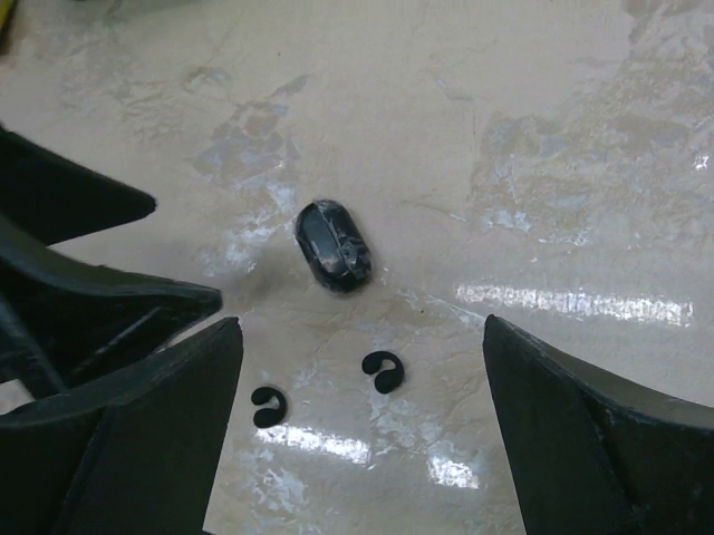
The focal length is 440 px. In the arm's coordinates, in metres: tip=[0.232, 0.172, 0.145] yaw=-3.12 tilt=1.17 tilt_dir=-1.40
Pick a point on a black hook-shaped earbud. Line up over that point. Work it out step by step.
Black hook-shaped earbud: pixel (387, 381)
Spot straight below the gripper: (434, 357)
Error right in the image ≈ -0.027 m
Error up in the image ≈ -0.014 m
Image right, in the arm's axes = (cos(yaw), sin(yaw)) = (cos(-3.12), sin(-3.12)) = (-1.000, -0.022)
Image up, in the arm's axes = (-sin(yaw), cos(yaw)) = (0.022, -1.000)
Move = error right · image right + error up · image up = -0.027 · (-1.000, -0.022) + (-0.014) · (0.022, -1.000) = (0.027, 0.015) m
Goal = tip + move = (0.232, 0.172) + (0.027, 0.015) = (0.259, 0.187) m
Length of the move = √(0.027² + 0.015²) = 0.031 m
Lined up already (within 0.02 m)? 0.031 ≥ 0.02, so no
